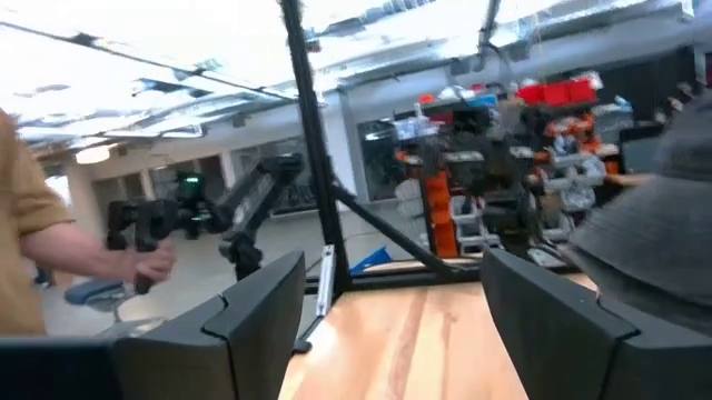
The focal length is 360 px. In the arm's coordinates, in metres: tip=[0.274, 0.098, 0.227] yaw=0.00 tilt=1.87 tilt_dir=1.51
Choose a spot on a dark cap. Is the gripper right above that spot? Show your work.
Dark cap: at (656, 235)
Going straight down, the gripper lands: below the image
Error right in the image ~ 0.173 m
Error up in the image ~ 0.115 m
Image right, in the arm's axes = (cos(yaw), sin(yaw)) = (cos(0.00), sin(0.00)) = (1.000, 0.000)
Image up, in the arm's axes = (-sin(yaw), cos(yaw)) = (0.000, 1.000)
Move = error right * image right + error up * image up = 0.173 * (1.000, 0.000) + 0.115 * (0.000, 1.000) = (0.173, 0.115) m
Goal = tip + move = (0.274, 0.098) + (0.173, 0.115) = (0.447, 0.213) m
Length of the move = sqrt(0.173**2 + 0.115**2) = 0.208 m
Lined up (within 0.02 m)? 0.208 >= 0.02, so no
